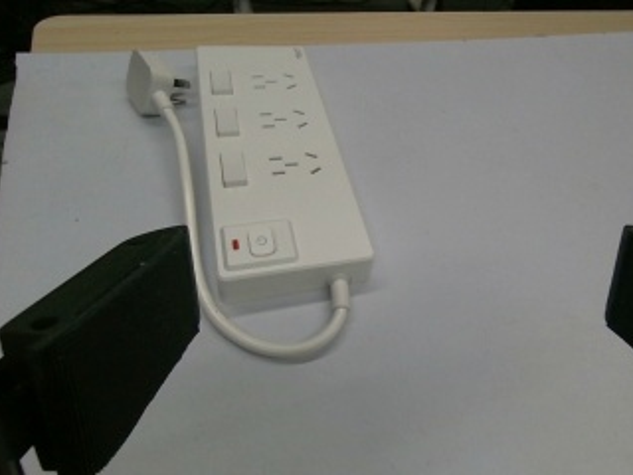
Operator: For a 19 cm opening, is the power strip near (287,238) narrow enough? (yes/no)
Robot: yes
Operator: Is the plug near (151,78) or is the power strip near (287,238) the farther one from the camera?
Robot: The plug sits farther back.
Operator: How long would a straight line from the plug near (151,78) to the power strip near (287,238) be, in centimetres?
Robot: I'd say 15.7 cm.
